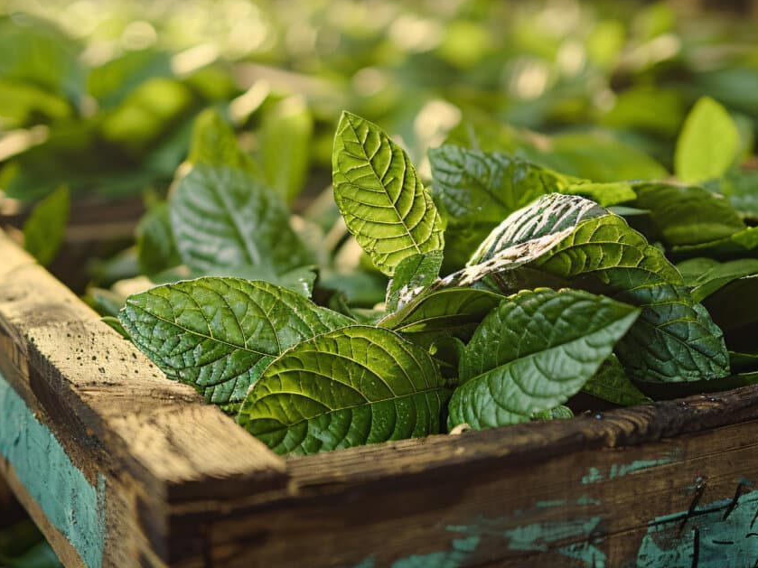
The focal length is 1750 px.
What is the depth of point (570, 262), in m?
0.705
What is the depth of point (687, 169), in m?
0.867
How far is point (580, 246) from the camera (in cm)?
70.1
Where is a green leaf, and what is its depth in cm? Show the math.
Location: (626, 281)
Edge pixels: (520, 244), (726, 355)
Span in the image = √((726 − 520)² + (355 − 244)²) = 234 px
True span ≈ 9.5 cm
Depth = focal length × true span / span in the image = 1750 × 9.5 / 234 = 71.0 cm
